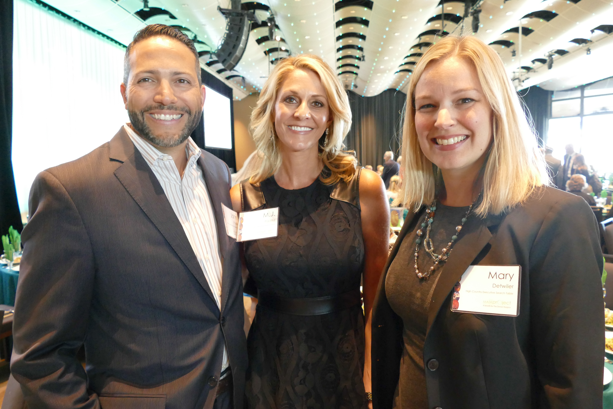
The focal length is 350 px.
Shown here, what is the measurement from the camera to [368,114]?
723 inches

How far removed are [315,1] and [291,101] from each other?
5101 mm

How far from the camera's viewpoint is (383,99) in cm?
1811

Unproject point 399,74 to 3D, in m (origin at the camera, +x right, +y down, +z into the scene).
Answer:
(3.79, -5.28, 14.28)

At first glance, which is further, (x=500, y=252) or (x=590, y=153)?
(x=590, y=153)

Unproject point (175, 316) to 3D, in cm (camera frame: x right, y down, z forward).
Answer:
(-41, 35, 110)

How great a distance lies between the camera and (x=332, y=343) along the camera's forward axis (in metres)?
1.47

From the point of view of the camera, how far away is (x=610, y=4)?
6129 mm

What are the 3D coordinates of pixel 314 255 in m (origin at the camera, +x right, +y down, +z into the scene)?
(0.03, 0.22, 1.47)

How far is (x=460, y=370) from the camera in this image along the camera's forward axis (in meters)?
0.97

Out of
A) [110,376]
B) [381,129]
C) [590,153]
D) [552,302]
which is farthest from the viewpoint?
[381,129]

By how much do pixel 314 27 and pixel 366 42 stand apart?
2611 mm

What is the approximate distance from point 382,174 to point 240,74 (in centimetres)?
544

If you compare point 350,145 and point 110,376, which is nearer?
point 110,376

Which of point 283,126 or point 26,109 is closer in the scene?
point 283,126

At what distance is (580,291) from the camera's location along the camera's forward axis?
823mm

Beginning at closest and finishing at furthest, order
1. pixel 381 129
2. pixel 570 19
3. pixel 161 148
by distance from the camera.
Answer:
pixel 161 148
pixel 570 19
pixel 381 129

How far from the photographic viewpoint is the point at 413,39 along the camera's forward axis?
8.26m

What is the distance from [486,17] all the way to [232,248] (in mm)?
7913

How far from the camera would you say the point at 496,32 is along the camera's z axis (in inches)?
302

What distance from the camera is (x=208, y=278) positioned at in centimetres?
122

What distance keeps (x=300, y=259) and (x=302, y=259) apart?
1 centimetres

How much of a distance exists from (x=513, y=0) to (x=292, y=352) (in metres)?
7.33
